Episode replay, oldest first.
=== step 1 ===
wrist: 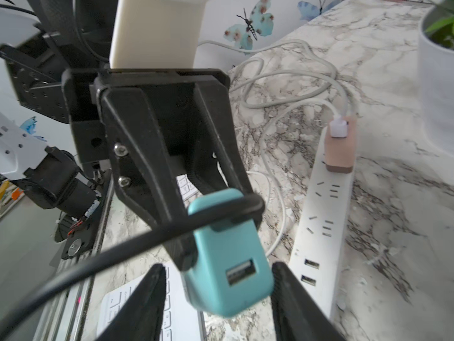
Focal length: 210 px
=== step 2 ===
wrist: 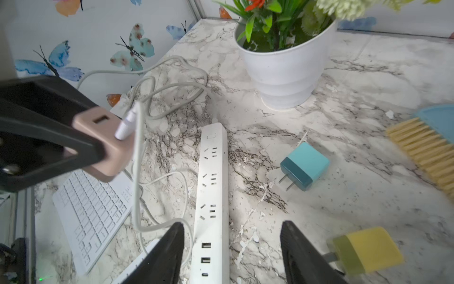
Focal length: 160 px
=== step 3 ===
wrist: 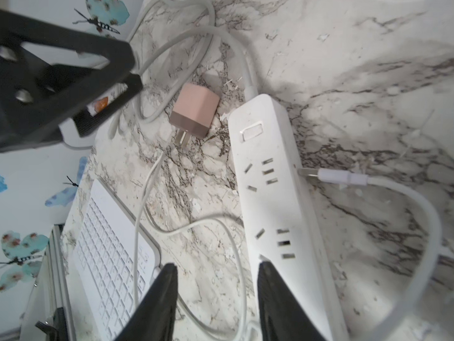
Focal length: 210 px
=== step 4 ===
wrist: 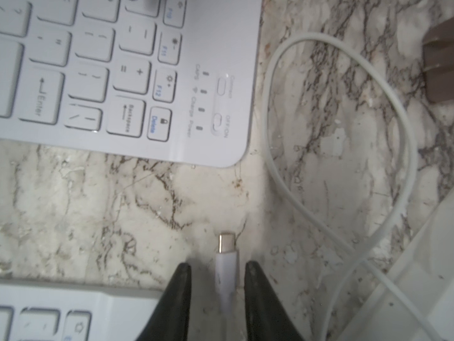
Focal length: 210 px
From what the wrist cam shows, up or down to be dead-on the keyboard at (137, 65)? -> up
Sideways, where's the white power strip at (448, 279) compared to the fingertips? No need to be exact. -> 4 inches to the right
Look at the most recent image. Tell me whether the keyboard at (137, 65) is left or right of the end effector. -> left
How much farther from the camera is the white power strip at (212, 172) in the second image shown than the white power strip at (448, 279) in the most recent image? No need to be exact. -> 6 inches
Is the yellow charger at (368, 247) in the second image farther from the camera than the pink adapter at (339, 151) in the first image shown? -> nope
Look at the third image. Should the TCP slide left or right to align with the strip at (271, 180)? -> right
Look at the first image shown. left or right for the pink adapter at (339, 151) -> right
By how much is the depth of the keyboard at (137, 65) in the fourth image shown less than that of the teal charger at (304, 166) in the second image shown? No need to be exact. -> 4 inches
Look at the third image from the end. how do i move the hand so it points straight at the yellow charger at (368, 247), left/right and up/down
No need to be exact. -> 5 inches to the right, 2 inches down
